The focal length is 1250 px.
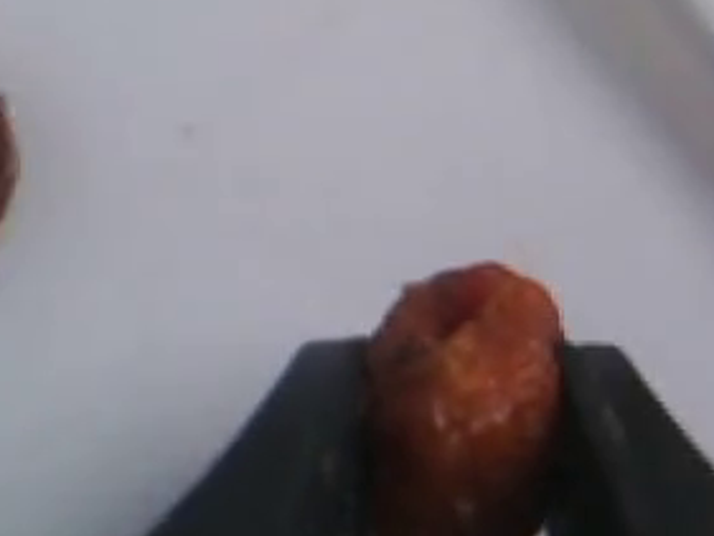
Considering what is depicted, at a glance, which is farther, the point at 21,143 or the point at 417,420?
the point at 21,143

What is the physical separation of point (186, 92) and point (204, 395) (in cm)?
3.9

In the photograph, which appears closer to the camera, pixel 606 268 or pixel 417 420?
pixel 417 420

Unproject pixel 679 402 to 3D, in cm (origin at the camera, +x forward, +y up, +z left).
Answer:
(15.5, -1.7, -4.0)

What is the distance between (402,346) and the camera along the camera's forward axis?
112mm

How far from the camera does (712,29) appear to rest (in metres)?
0.139

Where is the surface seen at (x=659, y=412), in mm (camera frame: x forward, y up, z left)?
(102, -12, -24)

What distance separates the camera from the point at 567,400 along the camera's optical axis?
111 mm

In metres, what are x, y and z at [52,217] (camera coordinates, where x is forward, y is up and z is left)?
(0.162, 0.007, 0.038)

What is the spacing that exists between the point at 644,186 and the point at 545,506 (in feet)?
0.167

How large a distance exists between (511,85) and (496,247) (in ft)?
0.067

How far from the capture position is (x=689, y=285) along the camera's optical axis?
15.0cm

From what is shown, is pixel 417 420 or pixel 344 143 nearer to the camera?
pixel 417 420

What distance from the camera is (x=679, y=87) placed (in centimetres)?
14.3

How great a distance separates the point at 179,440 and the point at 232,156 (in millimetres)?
39

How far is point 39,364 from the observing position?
0.169 m

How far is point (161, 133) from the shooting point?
0.512 feet

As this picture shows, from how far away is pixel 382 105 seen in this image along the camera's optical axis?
0.492 ft

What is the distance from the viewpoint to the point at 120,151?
0.158 metres

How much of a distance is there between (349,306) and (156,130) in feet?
0.106
